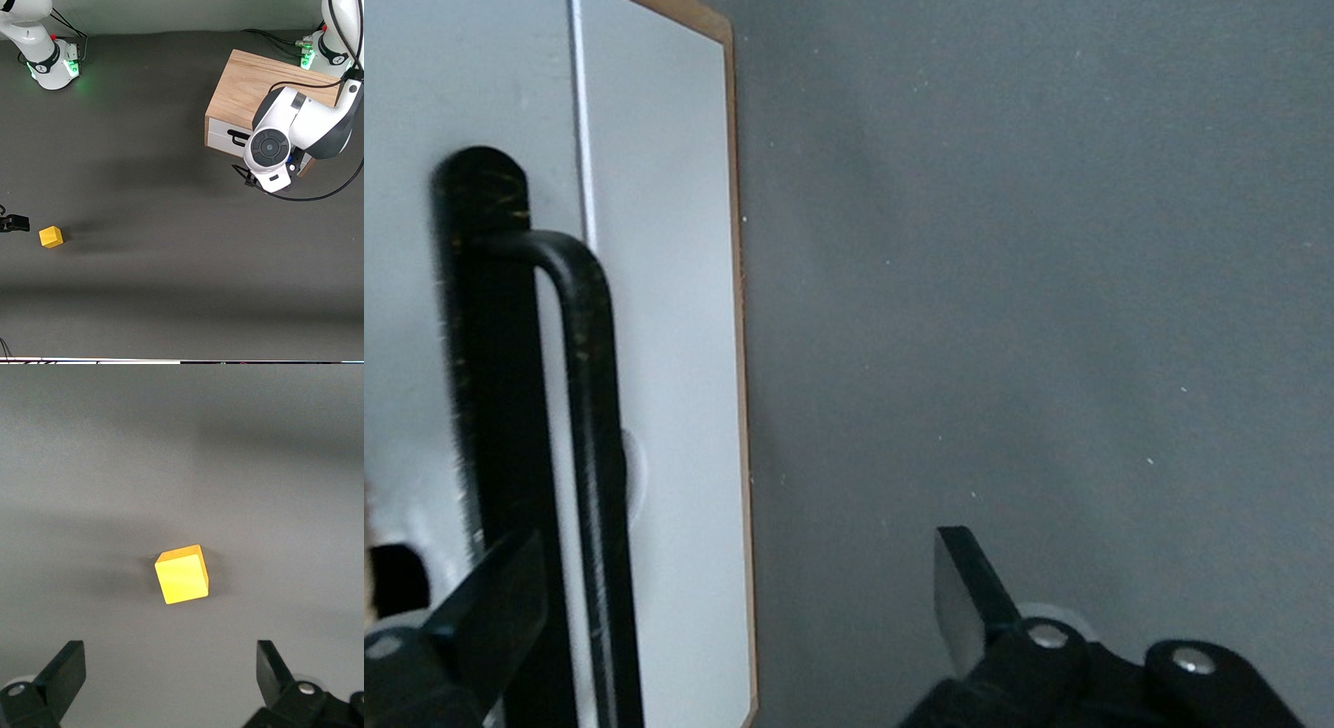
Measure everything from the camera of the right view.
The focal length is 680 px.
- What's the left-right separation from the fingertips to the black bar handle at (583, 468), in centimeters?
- Left by 3.9cm
